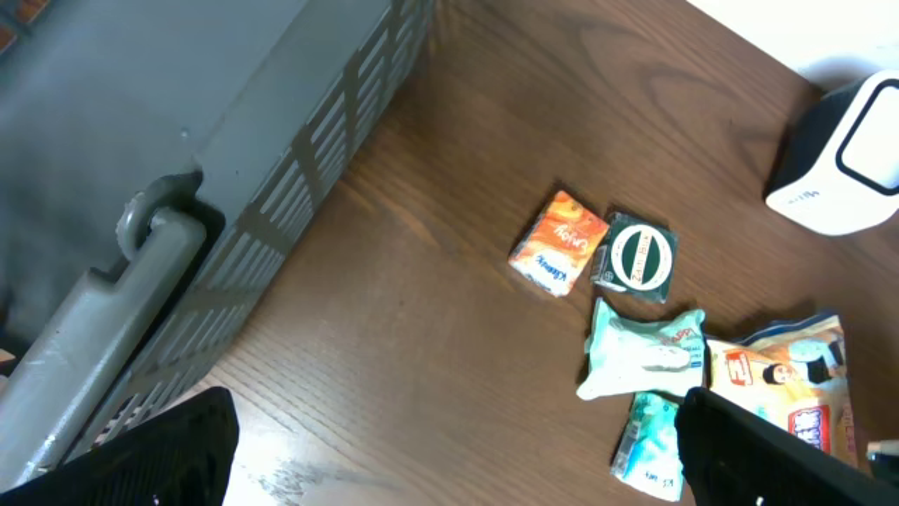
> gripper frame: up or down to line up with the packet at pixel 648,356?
down
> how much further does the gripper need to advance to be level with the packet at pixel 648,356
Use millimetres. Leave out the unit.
223
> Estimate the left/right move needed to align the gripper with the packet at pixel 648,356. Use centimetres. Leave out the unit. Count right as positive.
+15.7
